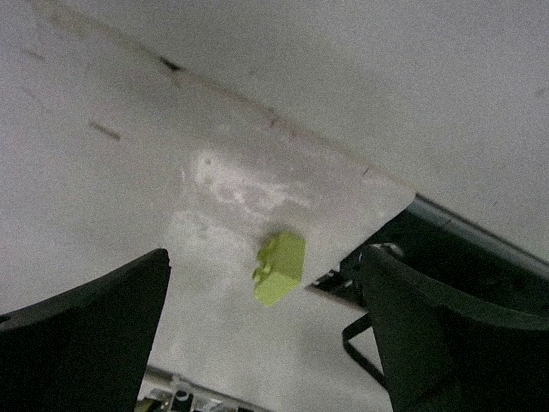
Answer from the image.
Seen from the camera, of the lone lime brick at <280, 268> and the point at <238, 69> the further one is the lone lime brick at <280, 268>.
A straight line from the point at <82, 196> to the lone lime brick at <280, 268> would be 15 cm long.
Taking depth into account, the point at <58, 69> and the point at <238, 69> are 9 cm apart.
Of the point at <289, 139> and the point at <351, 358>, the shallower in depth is the point at <289, 139>.
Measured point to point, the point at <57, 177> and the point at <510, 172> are 28 cm apart.
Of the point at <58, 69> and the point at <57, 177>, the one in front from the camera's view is the point at <58, 69>.
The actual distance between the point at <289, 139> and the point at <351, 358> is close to 29 cm.
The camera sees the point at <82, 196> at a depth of 23 cm.
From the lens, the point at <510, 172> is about 19 cm away.
